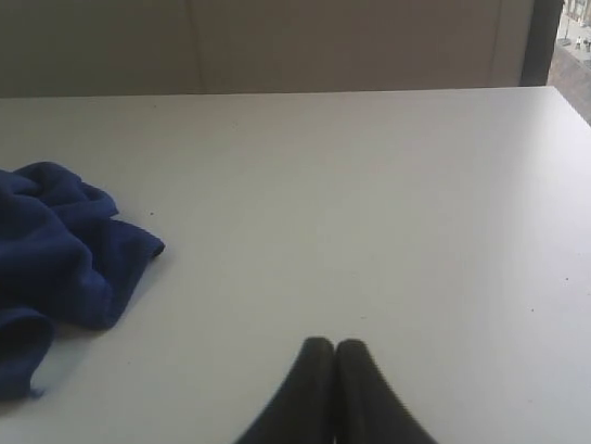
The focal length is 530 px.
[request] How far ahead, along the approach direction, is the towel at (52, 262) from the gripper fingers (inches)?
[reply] About 9.0 inches, forward only.
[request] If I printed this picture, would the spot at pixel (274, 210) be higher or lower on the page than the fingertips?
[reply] In the picture, the spot at pixel (274, 210) appears higher than the fingertips.
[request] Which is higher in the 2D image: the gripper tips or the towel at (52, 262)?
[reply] In the 2D image, the towel at (52, 262) appears higher than the gripper tips.
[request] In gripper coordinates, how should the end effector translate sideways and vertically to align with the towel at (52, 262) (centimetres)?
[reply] Move 18.2 centimetres to the left and 6.8 centimetres down.
